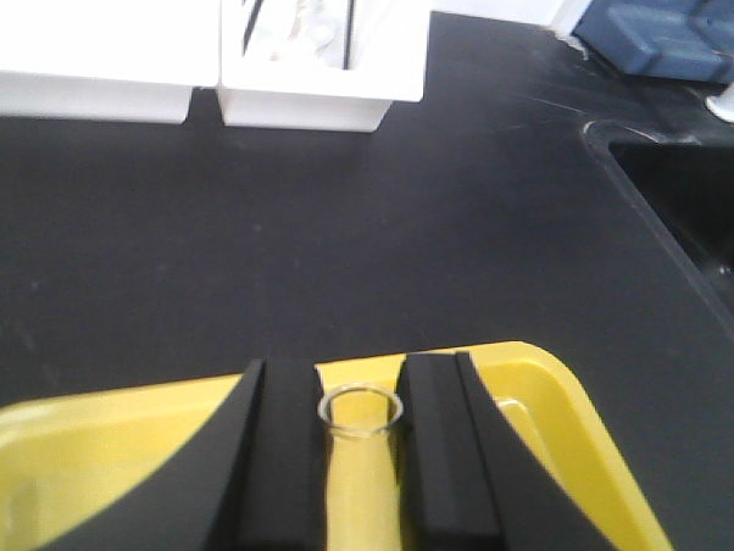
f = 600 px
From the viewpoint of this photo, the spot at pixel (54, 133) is 401 millimeters away.
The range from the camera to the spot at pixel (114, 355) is 322 millimeters.
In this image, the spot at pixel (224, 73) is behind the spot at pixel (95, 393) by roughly 93 millimeters.
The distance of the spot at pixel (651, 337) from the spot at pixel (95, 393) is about 392 millimeters.
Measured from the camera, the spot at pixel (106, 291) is 343 millimeters away.
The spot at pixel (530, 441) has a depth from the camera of 375 millimeters.
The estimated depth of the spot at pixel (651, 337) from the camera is 472 millimeters.
